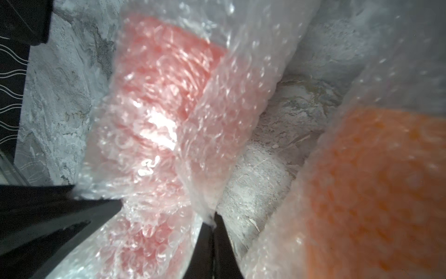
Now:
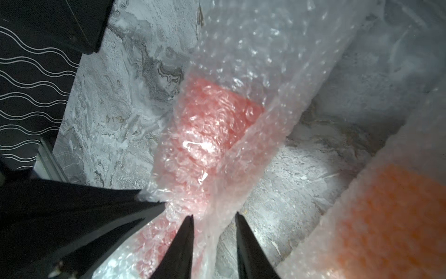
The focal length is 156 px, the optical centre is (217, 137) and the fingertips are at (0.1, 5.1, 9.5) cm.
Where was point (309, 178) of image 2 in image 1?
[281, 145]
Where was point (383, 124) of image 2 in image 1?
[350, 75]
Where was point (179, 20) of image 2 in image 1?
out of view
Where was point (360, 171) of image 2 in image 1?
[328, 124]
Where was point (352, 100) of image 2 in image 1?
[317, 54]
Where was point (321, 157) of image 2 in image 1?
[291, 121]
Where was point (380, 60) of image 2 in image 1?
[341, 4]
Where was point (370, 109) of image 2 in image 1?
[335, 60]
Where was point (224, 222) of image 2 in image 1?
[202, 212]
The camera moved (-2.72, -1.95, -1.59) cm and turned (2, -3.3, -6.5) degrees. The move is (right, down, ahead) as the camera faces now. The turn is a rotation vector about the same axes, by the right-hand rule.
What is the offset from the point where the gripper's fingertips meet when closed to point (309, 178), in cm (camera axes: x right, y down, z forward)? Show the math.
In image 1: (281, 145)
Lens distortion: small
Corrected for the turn = (281, 145) rotated by (-2, 3.3, 6.5) degrees = (290, 159)
Shift in x = 290 - 309 = -19 px
Pixels from centre = 290 - 217 = 73 px
Depth = (focal length × move right - pixels from centre × move ahead) / shift = (156 × (-2.72) - 73 × (-1.59)) / (-19) = (-424.32 - (-116.07)) / (-19) = -308.25 / (-19) = 16.2 cm
Right of the camera ≈ 9.6 cm
Down from the camera ≈ 4.0 cm
From the fingertips = (right, down, depth) - fingertips = (9.6, 4.0, 16.2) - (0.1, 5.1, 9.5) = (9.5, -1.1, 6.7) cm
Would closing now pinch that exact spot? no
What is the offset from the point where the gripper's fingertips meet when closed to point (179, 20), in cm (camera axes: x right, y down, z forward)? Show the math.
In image 1: out of view, so can't triangulate
Depth by eye ≈ 23.5 cm
Right of the camera ≈ -5.6 cm
Down from the camera ≈ -16.4 cm
From the fingertips = (right, down, depth) - fingertips = (-5.6, -16.4, 23.5) - (0.1, 5.1, 9.5) = (-5.7, -21.5, 14.0) cm
Would closing now pinch that exact spot? no
